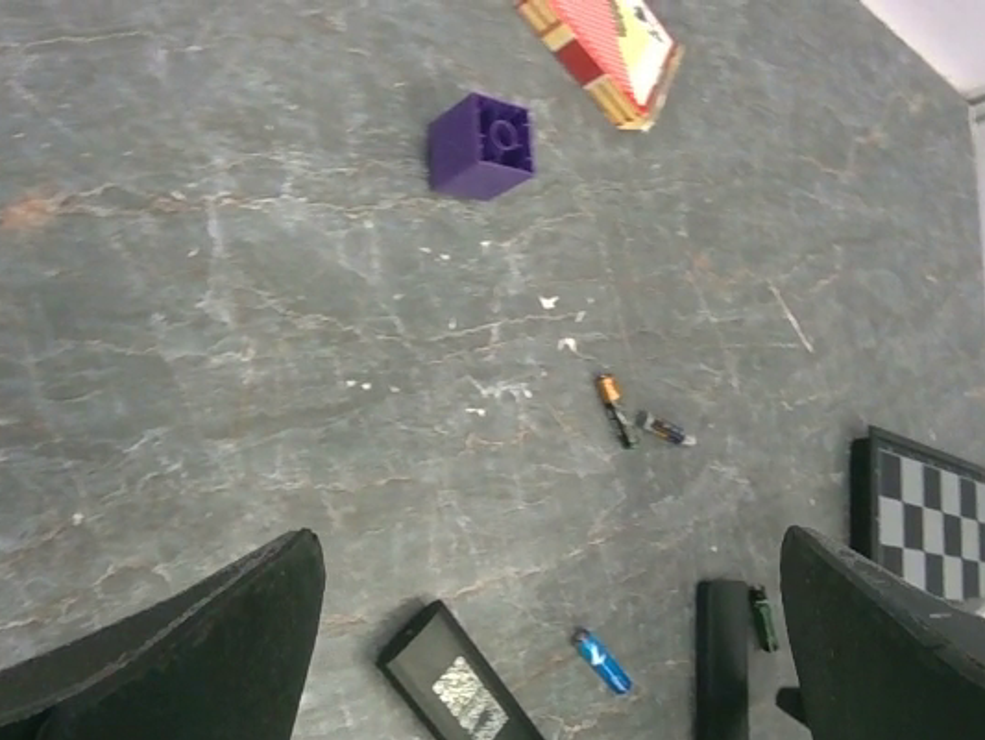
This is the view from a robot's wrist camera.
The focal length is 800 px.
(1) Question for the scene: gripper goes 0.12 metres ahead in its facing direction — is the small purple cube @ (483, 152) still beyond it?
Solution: yes
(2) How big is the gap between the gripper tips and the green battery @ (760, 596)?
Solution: I estimate 38.9 centimetres.
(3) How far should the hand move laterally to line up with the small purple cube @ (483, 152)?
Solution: For the small purple cube @ (483, 152): 3.0 centimetres to the left.
